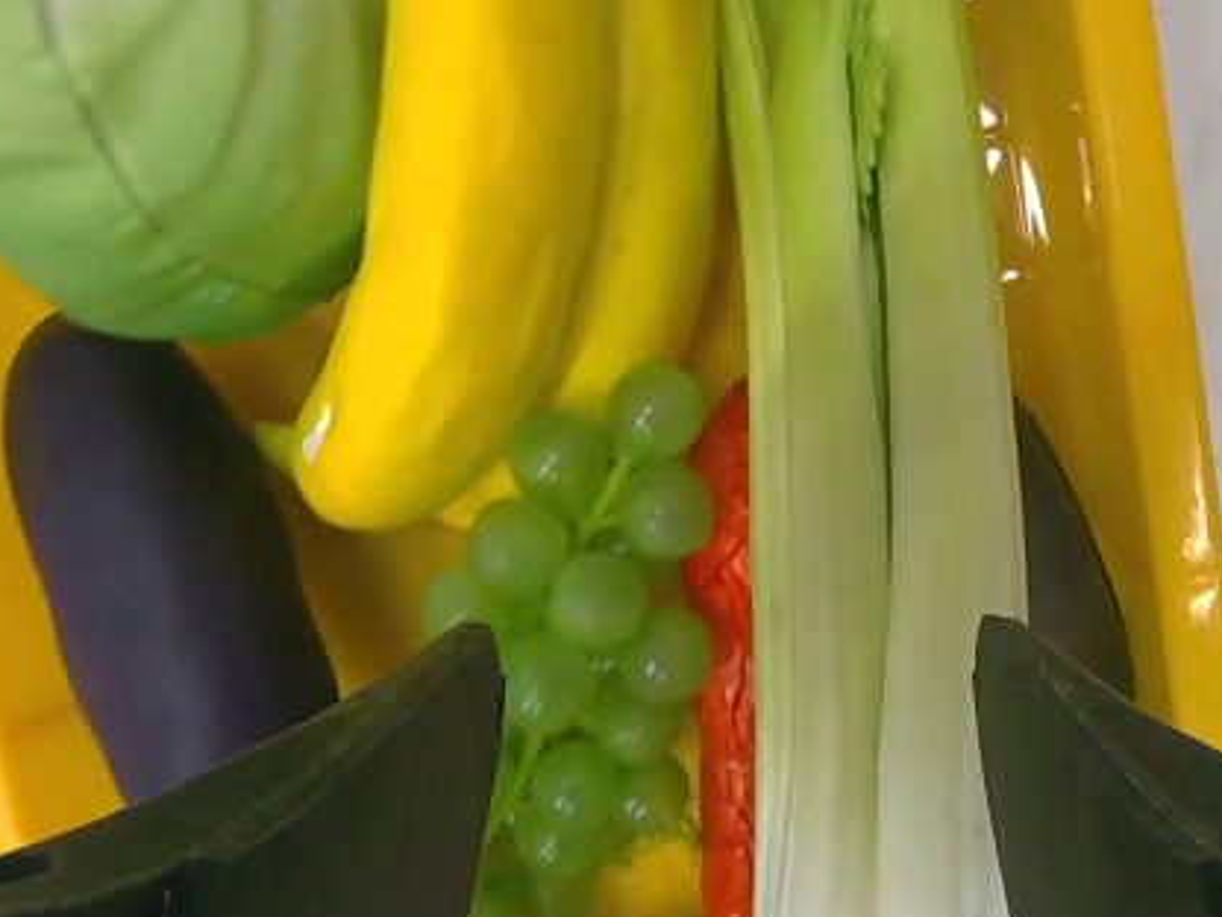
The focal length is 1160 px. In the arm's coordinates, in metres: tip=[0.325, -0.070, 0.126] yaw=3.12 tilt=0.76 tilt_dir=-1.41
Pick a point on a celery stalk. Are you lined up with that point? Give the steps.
Celery stalk: at (906, 671)
Where the gripper would land, going straight down: (788, 586)
Error right in the picture ~ 0.019 m
Error up in the picture ~ -0.012 m
Picture right, in the arm's axes = (cos(yaw), sin(yaw)) = (cos(3.12), sin(3.12)) = (-1.000, 0.022)
Picture up, in the arm's axes = (-sin(yaw), cos(yaw)) = (-0.022, -1.000)
Move = error right * picture right + error up * picture up = 0.019 * (-1.000, 0.022) + (-0.012) * (-0.022, -1.000) = (-0.019, 0.012) m
New position = tip + move = (0.325, -0.070) + (-0.019, 0.012) = (0.306, -0.058) m
Length of the move = sqrt((-0.019)**2 + 0.012**2) = 0.022 m
Lined up (within 0.02 m)? 0.022 >= 0.02, so no
